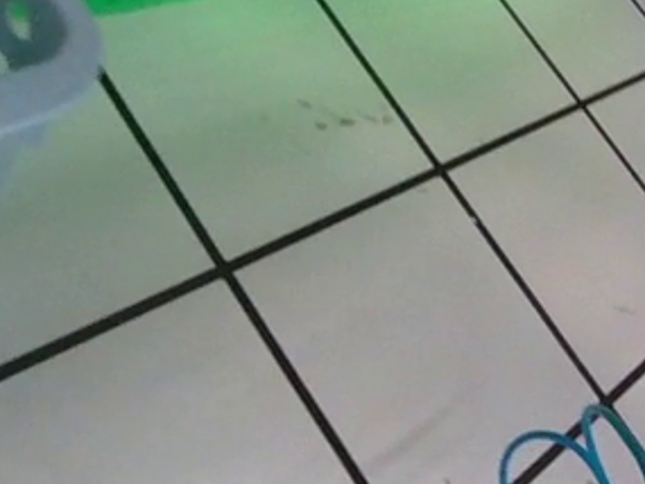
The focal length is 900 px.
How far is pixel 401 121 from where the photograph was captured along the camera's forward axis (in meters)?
0.326

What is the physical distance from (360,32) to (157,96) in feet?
0.312

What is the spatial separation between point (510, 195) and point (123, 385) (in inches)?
6.58

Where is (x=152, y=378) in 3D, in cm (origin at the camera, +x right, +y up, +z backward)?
(-4.3, -3.5, -23.7)

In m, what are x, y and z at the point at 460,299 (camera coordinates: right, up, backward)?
(0.046, -0.019, -0.298)

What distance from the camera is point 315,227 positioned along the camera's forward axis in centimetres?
28.5

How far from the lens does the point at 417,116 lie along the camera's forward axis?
0.331m

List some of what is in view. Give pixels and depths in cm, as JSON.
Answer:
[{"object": "white tiled desk", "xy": [351, 157], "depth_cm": 30.5}]

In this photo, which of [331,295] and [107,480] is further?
[331,295]

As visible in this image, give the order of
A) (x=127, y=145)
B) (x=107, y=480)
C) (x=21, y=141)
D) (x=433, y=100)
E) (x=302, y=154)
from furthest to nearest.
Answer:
(x=433, y=100) > (x=302, y=154) > (x=127, y=145) > (x=107, y=480) > (x=21, y=141)

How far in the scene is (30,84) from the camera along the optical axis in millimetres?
160

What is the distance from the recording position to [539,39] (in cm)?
39.4

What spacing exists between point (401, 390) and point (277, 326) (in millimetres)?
43

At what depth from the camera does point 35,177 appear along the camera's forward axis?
0.815ft

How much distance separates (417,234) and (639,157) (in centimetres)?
14.1

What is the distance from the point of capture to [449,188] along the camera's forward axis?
1.050ft

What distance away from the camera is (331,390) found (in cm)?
25.9

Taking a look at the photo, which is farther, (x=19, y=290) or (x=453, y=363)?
(x=453, y=363)
